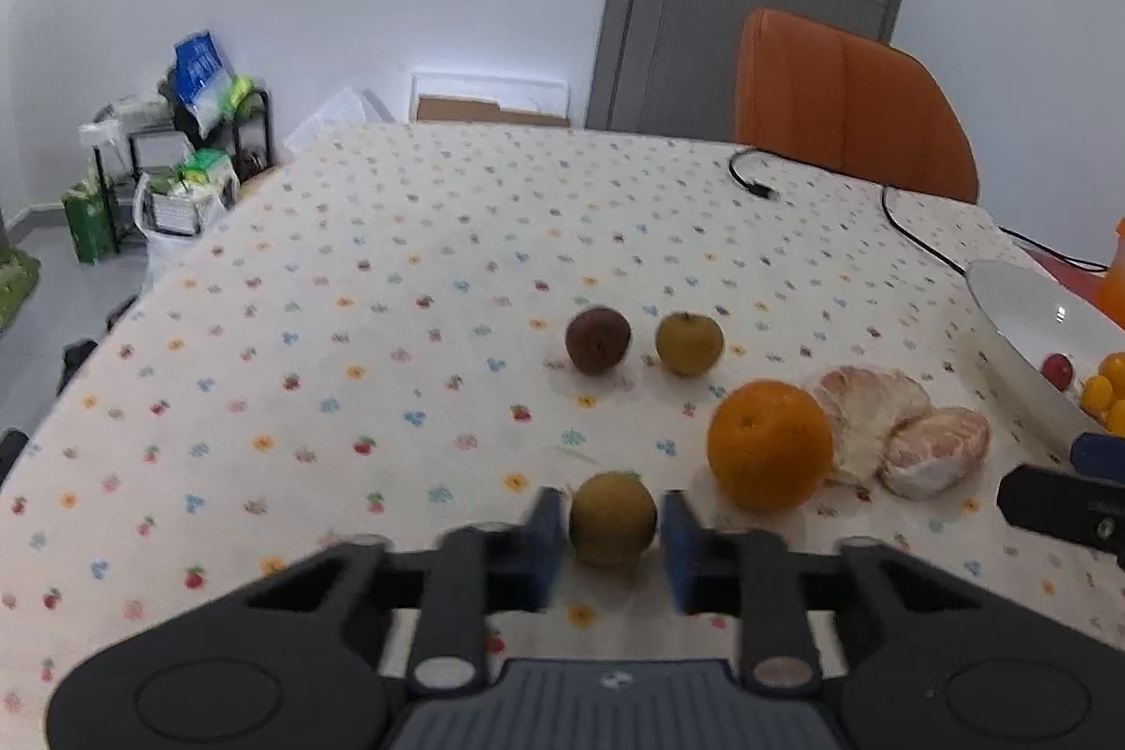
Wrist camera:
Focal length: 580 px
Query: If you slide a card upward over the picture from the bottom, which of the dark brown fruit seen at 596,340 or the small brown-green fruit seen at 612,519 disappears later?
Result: The dark brown fruit
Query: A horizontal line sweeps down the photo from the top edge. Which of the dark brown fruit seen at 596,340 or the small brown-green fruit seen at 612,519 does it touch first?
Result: The dark brown fruit
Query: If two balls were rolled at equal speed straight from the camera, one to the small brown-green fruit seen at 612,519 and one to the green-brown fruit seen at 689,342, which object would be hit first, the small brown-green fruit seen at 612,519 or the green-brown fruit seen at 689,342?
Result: The small brown-green fruit
